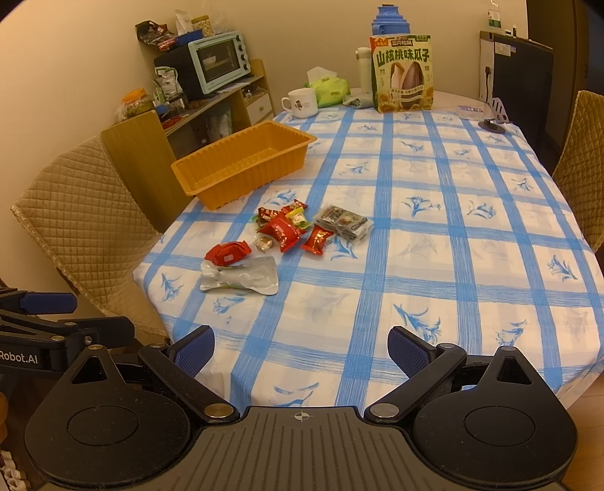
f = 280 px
Q1. the surface at x=324, y=363 vs the surface at x=112, y=230, which is further away
Use a full sentence.
A1. Of the pair the surface at x=324, y=363 and the surface at x=112, y=230, the one farther out is the surface at x=112, y=230.

Q2. Tell me the distance from the viewpoint to the surface at x=392, y=295. Report lengths in centimeters. Use a full sentence.
A2. Seen from the camera, the surface at x=392, y=295 lies at a depth of 32.9 centimetres.

Q3. need distance the surface at x=324, y=363 to the surface at x=112, y=230
Report lengths in centimeters. Use a full sentence.
A3. The surface at x=324, y=363 and the surface at x=112, y=230 are 100.4 centimetres apart.

Q4. How far into the scene is the surface at x=291, y=142, counting from the camera in centimeters? Use a full sentence.
A4. The surface at x=291, y=142 has a depth from the camera of 59.1 centimetres.

Q5. Distance of the surface at x=345, y=73 from the lens in centimeters? Use a full sentence.
A5. The camera sees the surface at x=345, y=73 at a depth of 129.5 centimetres.

Q6. Between the surface at x=103, y=187 and the surface at x=381, y=343, which is at greater depth? Use a full sentence.
A6. Of the surface at x=103, y=187 and the surface at x=381, y=343, the camera is farther from the surface at x=103, y=187.

Q7. need distance the surface at x=345, y=73 to the surface at x=103, y=187
Report lengths in centimeters. Use a full sentence.
A7. In the real scene, the surface at x=345, y=73 and the surface at x=103, y=187 are separated by 132.4 centimetres, point to point.

